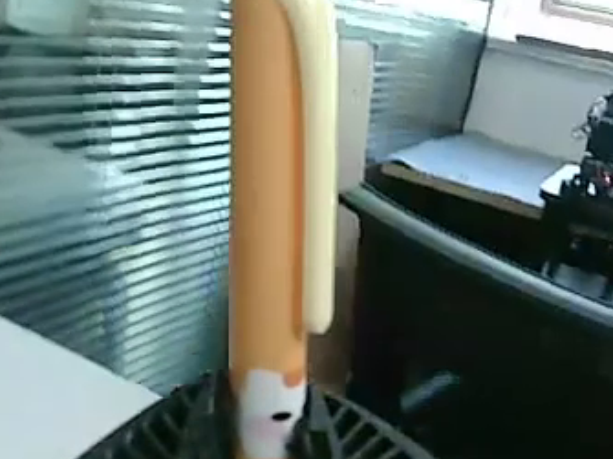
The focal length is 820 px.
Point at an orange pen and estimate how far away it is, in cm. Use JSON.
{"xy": [280, 10], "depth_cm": 11.0}
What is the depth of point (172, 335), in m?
1.272
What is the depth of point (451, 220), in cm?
162.1
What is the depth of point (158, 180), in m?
1.138
